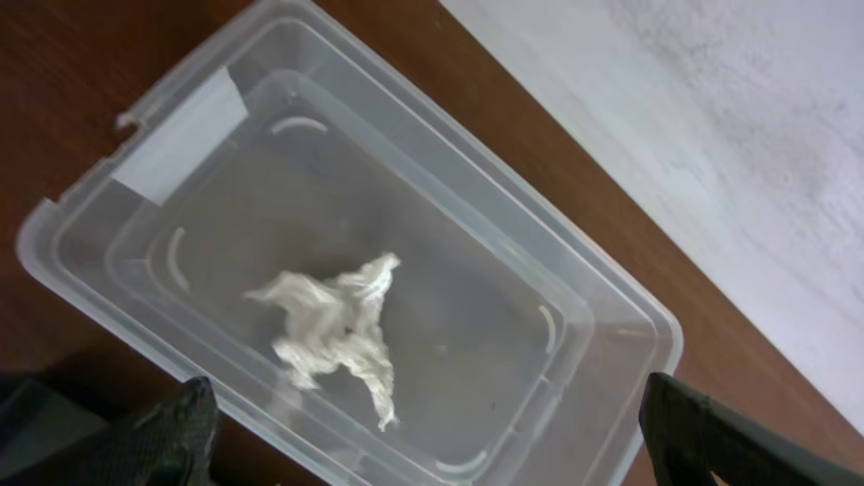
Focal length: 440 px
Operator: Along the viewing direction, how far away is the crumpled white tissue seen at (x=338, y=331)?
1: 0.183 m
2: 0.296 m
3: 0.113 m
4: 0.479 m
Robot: 2
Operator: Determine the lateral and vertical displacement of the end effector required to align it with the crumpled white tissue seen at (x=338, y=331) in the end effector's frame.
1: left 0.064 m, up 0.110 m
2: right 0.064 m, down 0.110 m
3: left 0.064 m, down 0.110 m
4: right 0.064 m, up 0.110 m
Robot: 3
